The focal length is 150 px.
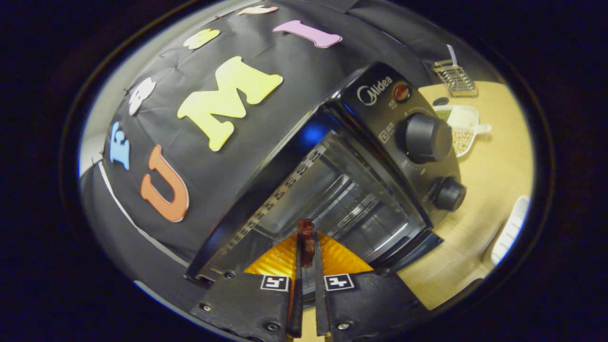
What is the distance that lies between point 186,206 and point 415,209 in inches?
26.21

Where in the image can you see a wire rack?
(347, 204)

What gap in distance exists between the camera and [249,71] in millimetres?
395

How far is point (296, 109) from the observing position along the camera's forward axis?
43.6 centimetres

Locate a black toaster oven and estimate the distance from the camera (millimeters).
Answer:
(380, 101), 65 millimeters

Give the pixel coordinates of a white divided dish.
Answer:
[461, 128]

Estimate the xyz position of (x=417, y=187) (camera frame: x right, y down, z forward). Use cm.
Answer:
(7.8, 1.2, 8.9)

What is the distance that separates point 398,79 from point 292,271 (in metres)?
0.146

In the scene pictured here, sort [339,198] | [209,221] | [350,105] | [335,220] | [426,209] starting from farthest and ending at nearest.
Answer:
[209,221]
[339,198]
[335,220]
[426,209]
[350,105]

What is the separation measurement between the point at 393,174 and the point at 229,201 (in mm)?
497

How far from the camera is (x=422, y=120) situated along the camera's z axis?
0.064 metres

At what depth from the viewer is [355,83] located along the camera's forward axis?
0.061 metres

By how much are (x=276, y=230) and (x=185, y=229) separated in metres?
0.480

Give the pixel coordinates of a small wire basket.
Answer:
(454, 79)

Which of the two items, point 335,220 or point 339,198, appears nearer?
point 335,220

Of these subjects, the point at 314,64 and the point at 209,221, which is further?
the point at 209,221

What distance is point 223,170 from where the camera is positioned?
44.1 cm

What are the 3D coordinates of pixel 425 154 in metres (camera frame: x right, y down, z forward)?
(0.070, -0.013, 0.071)

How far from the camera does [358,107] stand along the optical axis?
0.066m

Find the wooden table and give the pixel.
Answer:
[494,176]

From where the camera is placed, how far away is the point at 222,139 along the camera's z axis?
42.6cm

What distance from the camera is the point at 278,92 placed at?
421 mm
